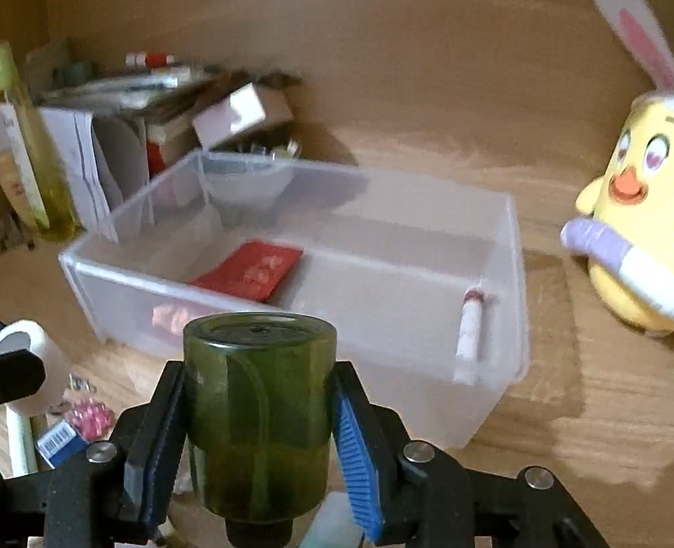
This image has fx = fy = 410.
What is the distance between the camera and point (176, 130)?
0.347 m
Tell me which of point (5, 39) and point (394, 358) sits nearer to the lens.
point (394, 358)
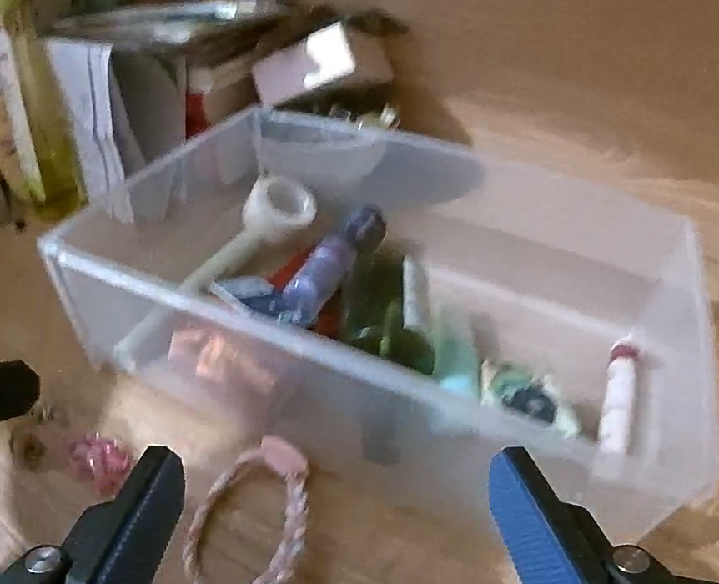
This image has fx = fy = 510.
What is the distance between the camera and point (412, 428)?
0.147 m
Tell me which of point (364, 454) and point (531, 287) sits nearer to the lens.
point (364, 454)
